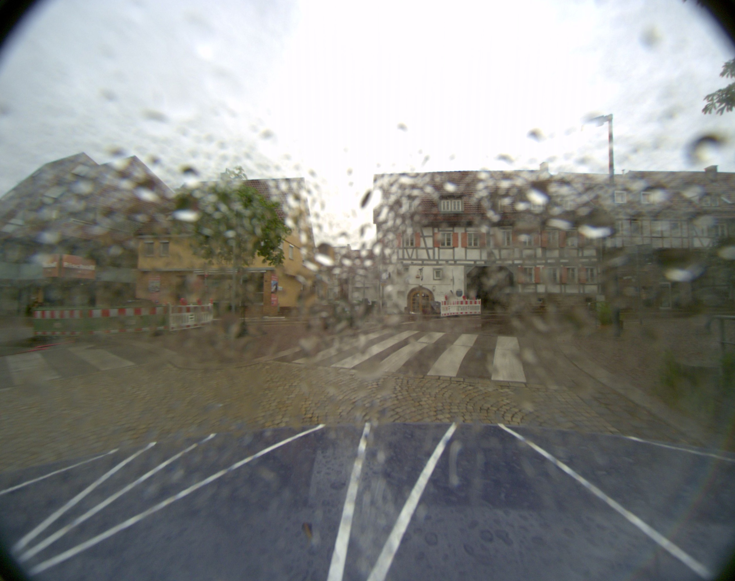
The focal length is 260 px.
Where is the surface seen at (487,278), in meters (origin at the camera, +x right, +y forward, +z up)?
(11.45, 25.03, 1.44)

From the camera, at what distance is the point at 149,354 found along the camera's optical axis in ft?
22.6

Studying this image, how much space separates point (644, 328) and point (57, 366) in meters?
17.6

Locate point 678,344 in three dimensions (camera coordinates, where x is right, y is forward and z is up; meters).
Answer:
(7.88, 6.56, -1.30)

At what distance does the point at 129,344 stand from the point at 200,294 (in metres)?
11.6

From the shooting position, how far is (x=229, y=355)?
6.70 meters

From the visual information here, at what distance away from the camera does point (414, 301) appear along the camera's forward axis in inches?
780

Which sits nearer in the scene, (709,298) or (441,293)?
(441,293)

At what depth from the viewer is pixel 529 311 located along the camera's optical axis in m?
19.5

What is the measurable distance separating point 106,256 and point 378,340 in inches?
1020

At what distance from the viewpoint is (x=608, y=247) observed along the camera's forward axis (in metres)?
19.3

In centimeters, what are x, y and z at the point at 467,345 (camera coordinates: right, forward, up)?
(286, 751, -151)

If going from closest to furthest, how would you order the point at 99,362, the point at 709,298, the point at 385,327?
the point at 99,362 → the point at 385,327 → the point at 709,298

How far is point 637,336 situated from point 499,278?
15.1 metres

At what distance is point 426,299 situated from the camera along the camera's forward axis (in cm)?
1975

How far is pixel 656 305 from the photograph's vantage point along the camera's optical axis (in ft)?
64.9

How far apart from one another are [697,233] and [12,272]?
172 ft

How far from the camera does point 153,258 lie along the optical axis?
1976 centimetres

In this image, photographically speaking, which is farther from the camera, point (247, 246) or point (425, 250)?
point (425, 250)

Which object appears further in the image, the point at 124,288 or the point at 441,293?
the point at 124,288

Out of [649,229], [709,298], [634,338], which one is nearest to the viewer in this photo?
[634,338]

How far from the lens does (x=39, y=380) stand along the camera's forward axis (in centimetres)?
498

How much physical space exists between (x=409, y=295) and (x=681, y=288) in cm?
2122
